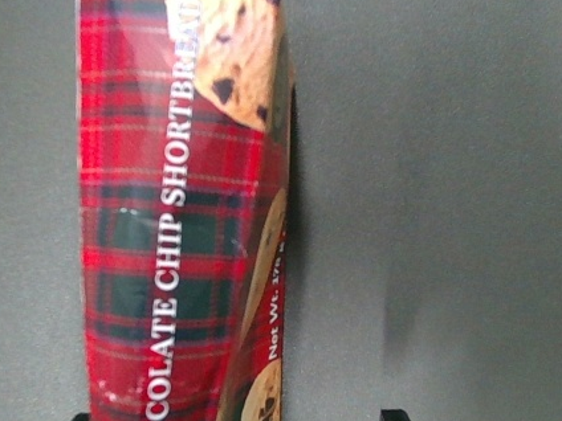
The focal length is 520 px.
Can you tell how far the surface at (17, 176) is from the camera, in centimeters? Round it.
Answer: approx. 18 centimeters
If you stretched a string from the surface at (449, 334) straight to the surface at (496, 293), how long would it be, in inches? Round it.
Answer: approx. 1 inch
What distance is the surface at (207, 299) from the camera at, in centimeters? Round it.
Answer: approx. 10 centimeters
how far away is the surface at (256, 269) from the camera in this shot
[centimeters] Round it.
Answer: approx. 11 centimeters
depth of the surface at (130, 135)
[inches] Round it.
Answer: approx. 4 inches
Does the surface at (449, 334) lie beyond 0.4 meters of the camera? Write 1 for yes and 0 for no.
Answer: 0
